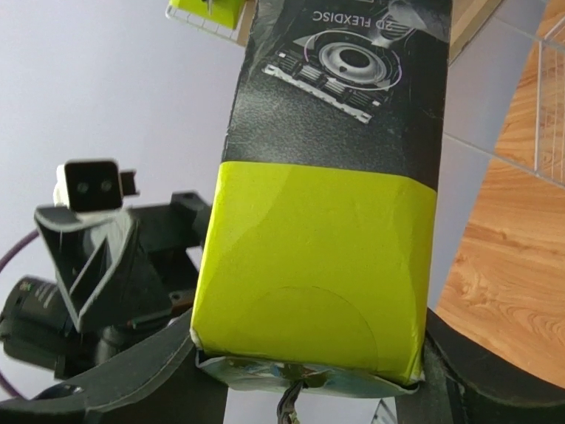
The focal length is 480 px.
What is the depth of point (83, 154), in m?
0.717
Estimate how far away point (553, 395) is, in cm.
6.9
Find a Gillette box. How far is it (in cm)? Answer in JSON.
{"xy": [309, 309], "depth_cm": 9.6}
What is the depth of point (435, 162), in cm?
10.7
